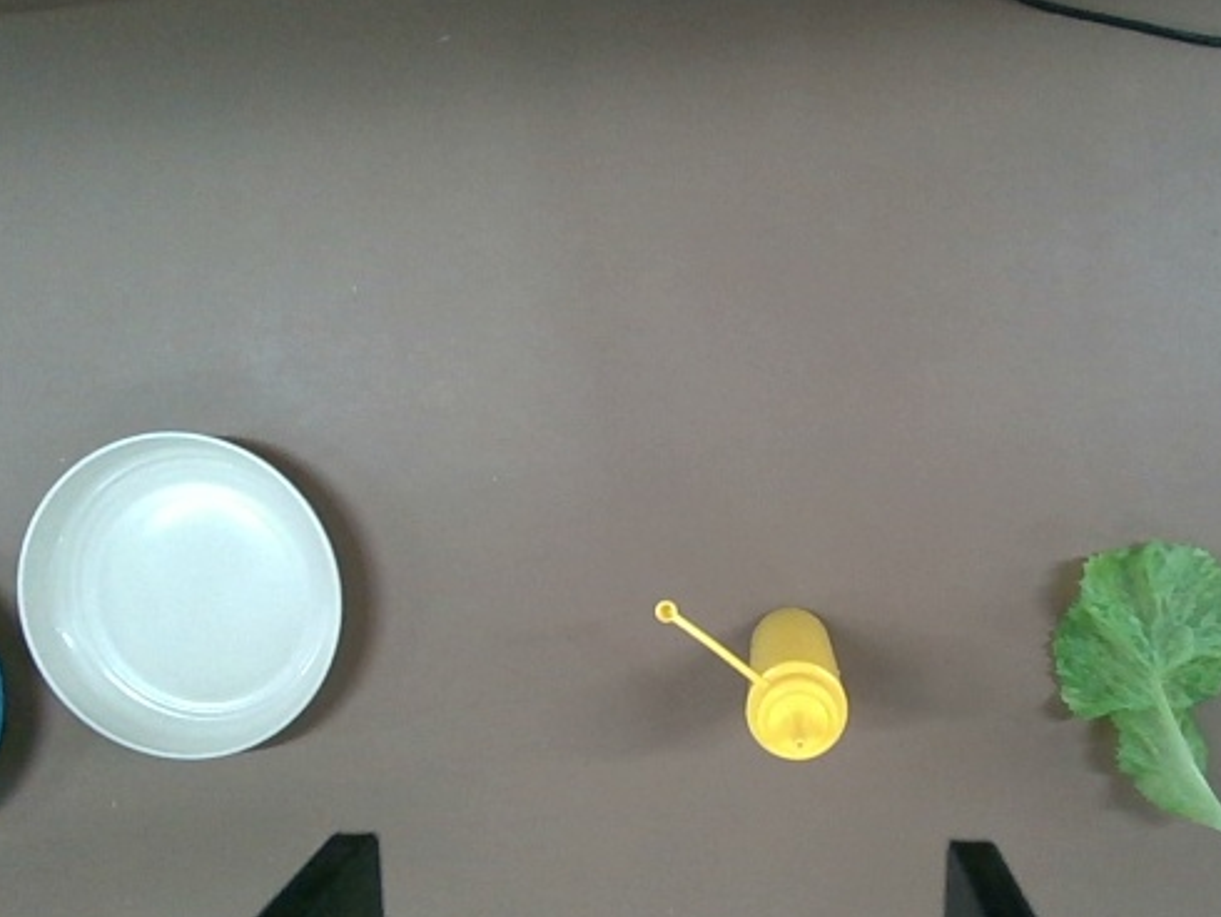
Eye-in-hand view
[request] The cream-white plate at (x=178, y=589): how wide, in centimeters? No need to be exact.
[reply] The breadth of the cream-white plate at (x=178, y=589) is about 19cm.
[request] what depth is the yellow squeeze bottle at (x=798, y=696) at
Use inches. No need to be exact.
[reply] The yellow squeeze bottle at (x=798, y=696) sits 17in from the camera.
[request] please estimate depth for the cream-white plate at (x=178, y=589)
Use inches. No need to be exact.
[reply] In camera coordinates, the cream-white plate at (x=178, y=589) has a depth of 23in.
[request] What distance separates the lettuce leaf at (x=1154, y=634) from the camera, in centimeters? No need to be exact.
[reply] The range from the camera to the lettuce leaf at (x=1154, y=634) is 56cm.
